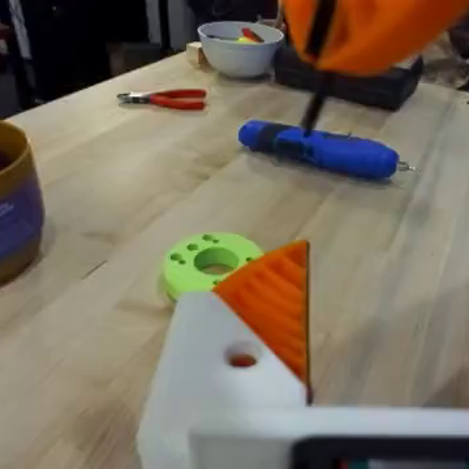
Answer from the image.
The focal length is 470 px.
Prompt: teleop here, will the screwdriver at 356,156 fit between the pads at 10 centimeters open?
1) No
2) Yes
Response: 2

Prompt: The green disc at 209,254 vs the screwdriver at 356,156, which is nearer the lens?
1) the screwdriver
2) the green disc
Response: 2

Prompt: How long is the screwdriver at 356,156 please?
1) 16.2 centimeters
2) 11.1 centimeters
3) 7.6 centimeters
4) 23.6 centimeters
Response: 4

